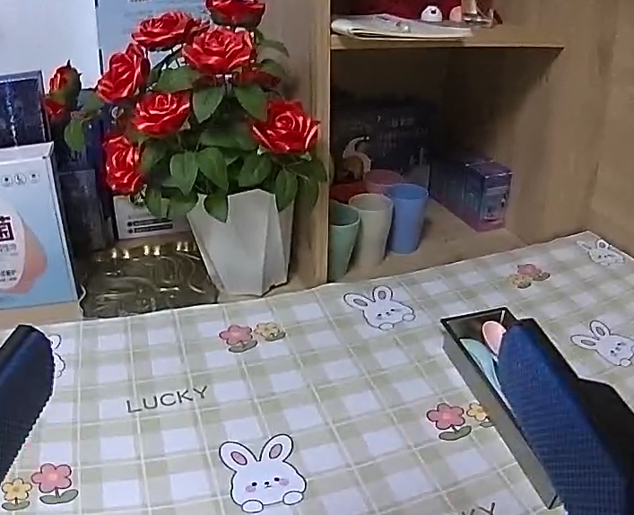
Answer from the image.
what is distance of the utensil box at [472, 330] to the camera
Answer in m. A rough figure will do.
Somewhere near 0.67 m.

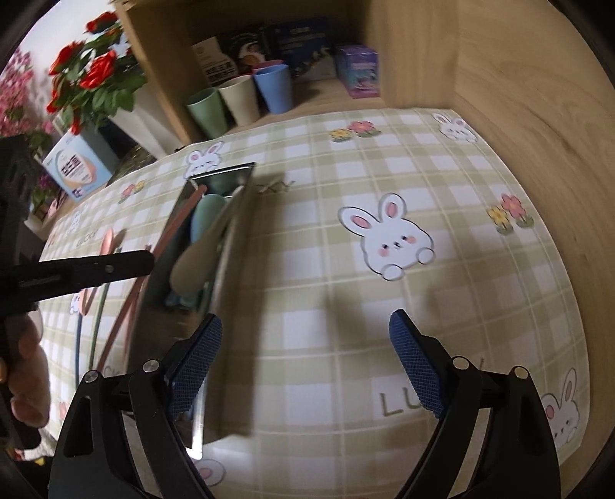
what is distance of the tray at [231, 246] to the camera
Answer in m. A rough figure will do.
Somewhere near 0.20 m.

